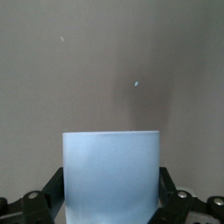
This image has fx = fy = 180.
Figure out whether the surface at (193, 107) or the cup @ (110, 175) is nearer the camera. The cup @ (110, 175)
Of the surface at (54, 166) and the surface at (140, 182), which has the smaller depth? The surface at (140, 182)
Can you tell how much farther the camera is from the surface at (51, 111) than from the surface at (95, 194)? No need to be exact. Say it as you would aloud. Twenty-two centimetres
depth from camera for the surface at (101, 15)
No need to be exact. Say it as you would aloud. Thirty-three centimetres
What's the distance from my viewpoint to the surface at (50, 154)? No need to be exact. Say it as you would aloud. Thirty-three centimetres
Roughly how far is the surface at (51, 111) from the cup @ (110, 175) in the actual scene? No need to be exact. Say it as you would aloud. Twenty-five centimetres
